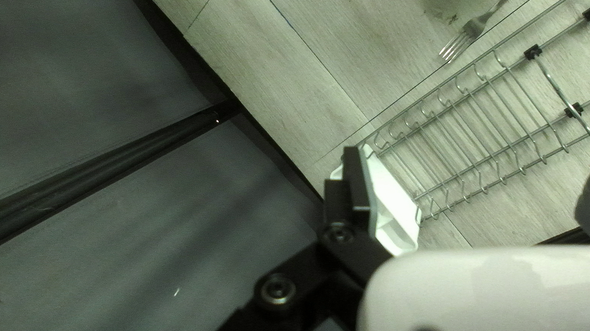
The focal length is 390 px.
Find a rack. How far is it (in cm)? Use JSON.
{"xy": [466, 138], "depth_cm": 54.9}
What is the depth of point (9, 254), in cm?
38.6
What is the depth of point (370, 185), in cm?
12.6
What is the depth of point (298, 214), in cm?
68.6
